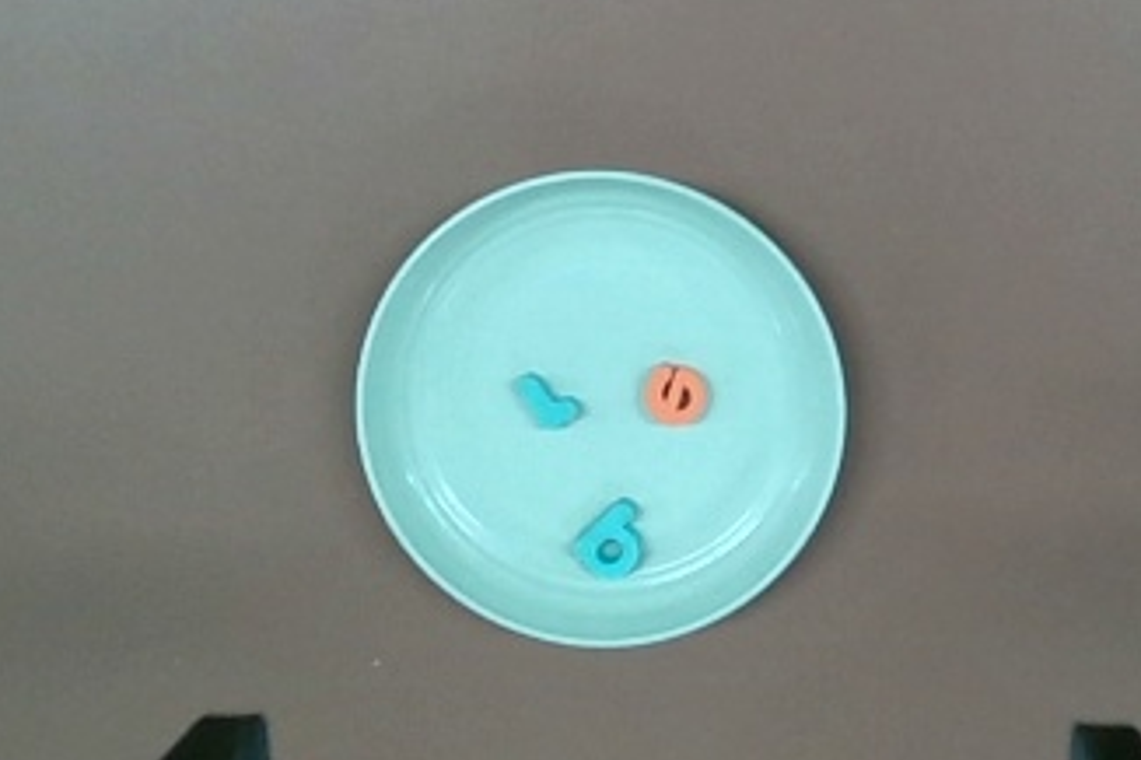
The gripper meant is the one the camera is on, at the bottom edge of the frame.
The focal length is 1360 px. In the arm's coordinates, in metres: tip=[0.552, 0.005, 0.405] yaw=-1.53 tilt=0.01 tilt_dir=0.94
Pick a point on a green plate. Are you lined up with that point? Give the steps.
Green plate: at (694, 274)
Where the gripper would land: (745, 301)
Gap right in the picture ≈ -0.022 m
Gap up in the picture ≈ 0.011 m
Picture right, in the arm's axes = (cos(yaw), sin(yaw)) = (cos(-1.53), sin(-1.53)) = (0.041, -0.999)
Picture up, in the arm's axes = (-sin(yaw), cos(yaw)) = (0.999, 0.041)
Move = gap right × picture right + gap up × picture up = -0.022 × (0.041, -0.999) + 0.011 × (0.999, 0.041) = (0.010, 0.022) m
New position = tip + move = (0.552, 0.005) + (0.010, 0.022) = (0.562, 0.027) m
Length of the move = √(0.010² + 0.022²) = 0.024 m
Lined up (within 0.02 m)? 0.024 ≥ 0.02, so no
